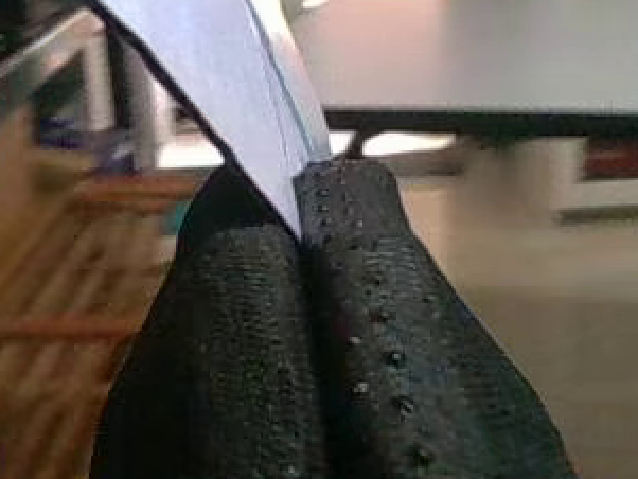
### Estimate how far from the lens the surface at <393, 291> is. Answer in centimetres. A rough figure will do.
7 centimetres

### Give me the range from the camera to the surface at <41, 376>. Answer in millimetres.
841 millimetres

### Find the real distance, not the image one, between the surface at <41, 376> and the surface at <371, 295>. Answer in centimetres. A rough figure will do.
83 centimetres

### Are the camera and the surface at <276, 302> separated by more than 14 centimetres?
no

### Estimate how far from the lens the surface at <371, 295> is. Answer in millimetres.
68 millimetres

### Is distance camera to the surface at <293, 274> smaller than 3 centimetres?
no

